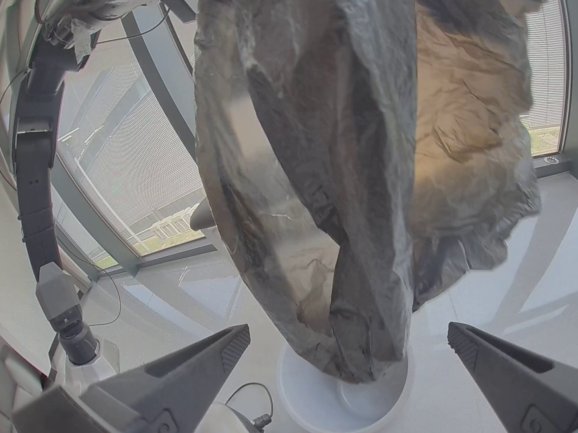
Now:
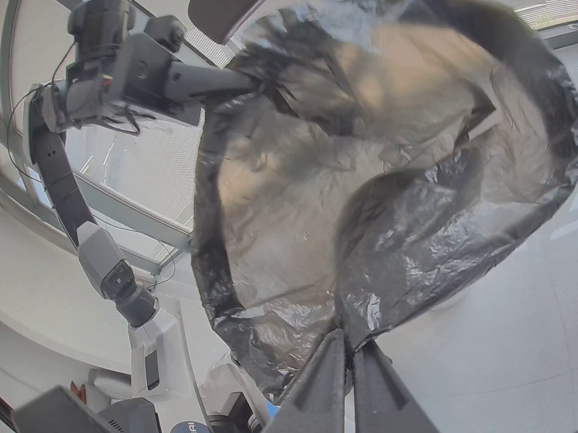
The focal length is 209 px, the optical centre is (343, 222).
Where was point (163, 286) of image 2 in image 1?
[98, 294]
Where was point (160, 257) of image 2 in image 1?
[102, 264]
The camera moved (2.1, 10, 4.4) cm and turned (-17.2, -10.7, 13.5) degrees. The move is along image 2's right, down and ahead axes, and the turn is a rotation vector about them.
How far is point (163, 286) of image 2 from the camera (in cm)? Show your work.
Match in image 1: (98, 294)
Lens distortion: too large to triangulate
Estimated depth ≈ 186.0 cm
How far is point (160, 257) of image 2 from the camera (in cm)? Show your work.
Match in image 1: (102, 264)
Lens distortion: too large to triangulate
Estimated depth ≈ 202.5 cm
